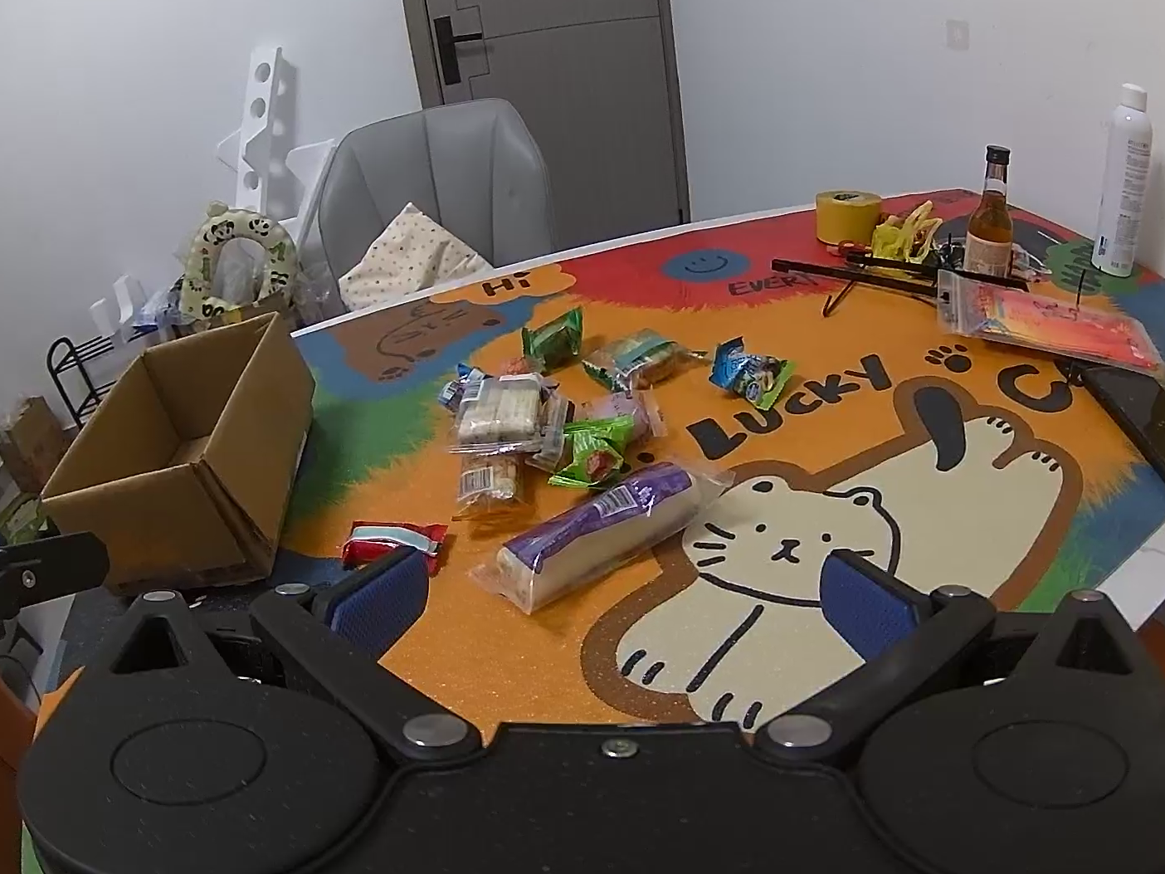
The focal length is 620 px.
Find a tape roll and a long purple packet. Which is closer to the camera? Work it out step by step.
Tape roll: at (847, 217), depth ≈ 64.9 cm
Long purple packet: at (602, 533), depth ≈ 32.0 cm
Depths: 32.0 < 64.9
Answer: long purple packet
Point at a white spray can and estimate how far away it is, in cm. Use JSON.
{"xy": [1125, 180], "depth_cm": 50.2}
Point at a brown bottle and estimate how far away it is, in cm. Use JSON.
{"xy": [990, 217], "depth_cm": 52.9}
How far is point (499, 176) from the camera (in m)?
1.153
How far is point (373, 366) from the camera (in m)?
0.568
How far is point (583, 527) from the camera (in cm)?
31.5
